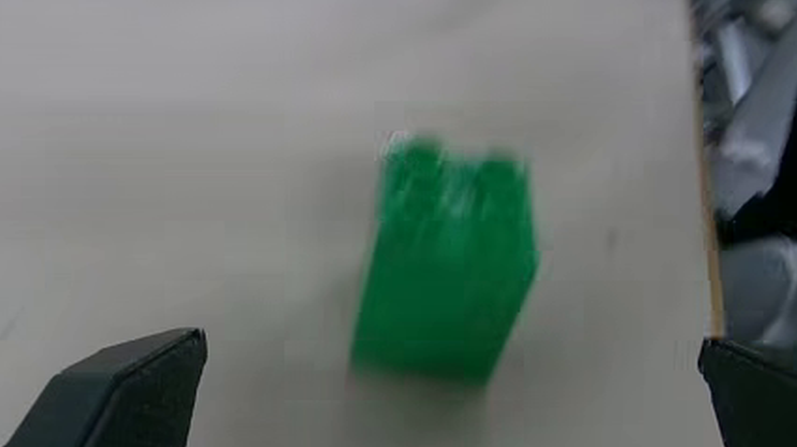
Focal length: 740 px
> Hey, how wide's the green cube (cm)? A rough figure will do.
3 cm.
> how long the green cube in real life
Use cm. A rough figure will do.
5 cm.
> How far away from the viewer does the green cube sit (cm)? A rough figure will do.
14 cm.
